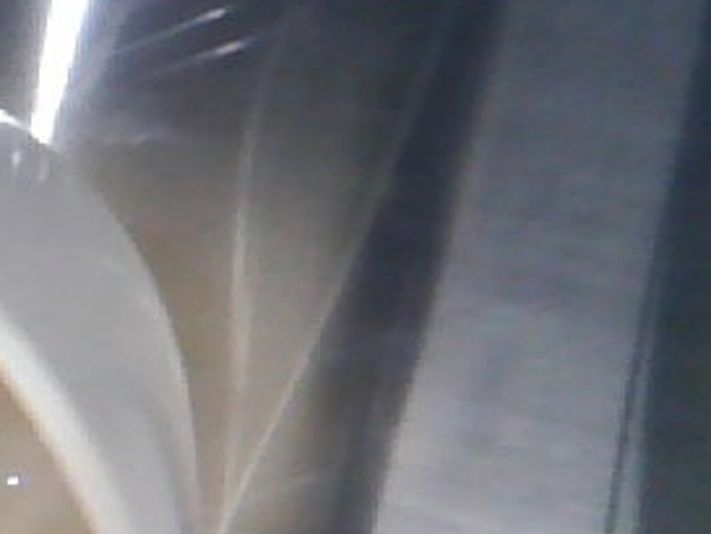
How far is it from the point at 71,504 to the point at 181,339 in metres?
0.041

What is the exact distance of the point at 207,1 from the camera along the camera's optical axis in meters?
0.201

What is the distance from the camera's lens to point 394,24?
8.00 inches

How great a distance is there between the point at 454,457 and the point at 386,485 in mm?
12

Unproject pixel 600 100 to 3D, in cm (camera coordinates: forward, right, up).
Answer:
(20.7, 3.7, 2.6)

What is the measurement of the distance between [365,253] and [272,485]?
4.1cm

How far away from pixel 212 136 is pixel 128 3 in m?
0.024

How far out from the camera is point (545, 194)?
208mm

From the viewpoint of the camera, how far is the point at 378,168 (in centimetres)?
20.6

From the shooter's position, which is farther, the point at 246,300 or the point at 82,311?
the point at 246,300

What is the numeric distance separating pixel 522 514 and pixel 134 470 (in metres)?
0.137

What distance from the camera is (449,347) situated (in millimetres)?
211

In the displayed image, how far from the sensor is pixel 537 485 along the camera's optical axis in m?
0.213

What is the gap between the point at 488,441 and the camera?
21.3 cm

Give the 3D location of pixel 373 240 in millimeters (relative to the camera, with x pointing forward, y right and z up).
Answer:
(207, 3, 4)

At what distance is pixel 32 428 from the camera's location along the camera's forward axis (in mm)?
169

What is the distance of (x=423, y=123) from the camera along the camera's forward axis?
20.5 centimetres

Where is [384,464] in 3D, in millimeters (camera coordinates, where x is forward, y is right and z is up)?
(214, 5, -33)

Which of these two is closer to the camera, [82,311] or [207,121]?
[82,311]

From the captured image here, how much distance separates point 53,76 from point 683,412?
113 mm
